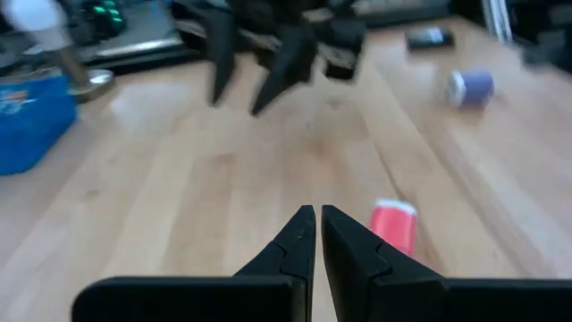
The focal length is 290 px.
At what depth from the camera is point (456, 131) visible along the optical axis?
280 millimetres

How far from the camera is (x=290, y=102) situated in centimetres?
36.7

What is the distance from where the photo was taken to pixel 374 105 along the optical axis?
335 mm

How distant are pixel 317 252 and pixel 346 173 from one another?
8.3 cm

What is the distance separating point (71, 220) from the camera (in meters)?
0.265

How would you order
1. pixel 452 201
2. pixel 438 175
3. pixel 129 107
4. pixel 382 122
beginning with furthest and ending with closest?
1. pixel 129 107
2. pixel 382 122
3. pixel 438 175
4. pixel 452 201

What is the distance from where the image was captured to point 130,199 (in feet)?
0.900

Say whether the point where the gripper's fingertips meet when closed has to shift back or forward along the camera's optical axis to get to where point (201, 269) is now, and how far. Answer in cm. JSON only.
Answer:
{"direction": "forward", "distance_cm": 9.8}

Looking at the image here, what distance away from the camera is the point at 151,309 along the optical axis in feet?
0.118

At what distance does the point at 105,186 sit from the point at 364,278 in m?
0.310

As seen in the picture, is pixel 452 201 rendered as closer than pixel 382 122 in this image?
Yes

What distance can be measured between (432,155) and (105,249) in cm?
29.1

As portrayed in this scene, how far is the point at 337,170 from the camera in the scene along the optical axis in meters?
0.263

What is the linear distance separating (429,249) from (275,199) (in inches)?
4.80

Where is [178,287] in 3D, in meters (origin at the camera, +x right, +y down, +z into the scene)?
(-0.013, 0.015, 0.035)

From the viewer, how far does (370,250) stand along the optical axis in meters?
0.069

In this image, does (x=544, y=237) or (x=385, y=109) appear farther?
(x=385, y=109)

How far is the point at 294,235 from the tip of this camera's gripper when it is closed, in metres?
0.033

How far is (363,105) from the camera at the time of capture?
0.338 metres

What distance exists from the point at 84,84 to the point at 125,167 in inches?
9.97

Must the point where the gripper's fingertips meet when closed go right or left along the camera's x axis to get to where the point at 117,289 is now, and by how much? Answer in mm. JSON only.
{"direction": "left", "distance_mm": 31}

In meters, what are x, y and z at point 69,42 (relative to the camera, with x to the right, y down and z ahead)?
(-0.342, -0.191, 0.447)

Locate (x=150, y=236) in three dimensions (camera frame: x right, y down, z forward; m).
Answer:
(-0.113, 0.059, 0.237)

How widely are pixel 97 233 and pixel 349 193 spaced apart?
0.218 metres

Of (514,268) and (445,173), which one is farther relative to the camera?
(445,173)

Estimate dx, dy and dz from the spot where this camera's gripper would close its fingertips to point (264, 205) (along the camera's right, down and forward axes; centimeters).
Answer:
(-3.1, 1.5, 13.6)

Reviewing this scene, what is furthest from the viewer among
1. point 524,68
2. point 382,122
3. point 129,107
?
point 129,107
